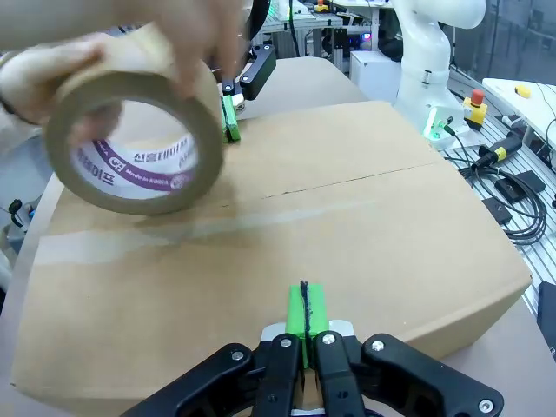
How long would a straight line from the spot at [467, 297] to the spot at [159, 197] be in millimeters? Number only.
205
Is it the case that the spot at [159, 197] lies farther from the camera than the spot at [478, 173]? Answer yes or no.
No
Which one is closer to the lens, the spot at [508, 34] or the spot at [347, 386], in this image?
spot at [347, 386]
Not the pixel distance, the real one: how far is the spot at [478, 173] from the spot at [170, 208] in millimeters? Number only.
642
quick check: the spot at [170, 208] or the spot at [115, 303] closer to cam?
spot at [115, 303]
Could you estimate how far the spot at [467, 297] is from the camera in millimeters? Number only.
153
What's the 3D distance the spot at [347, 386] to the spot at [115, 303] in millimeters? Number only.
144
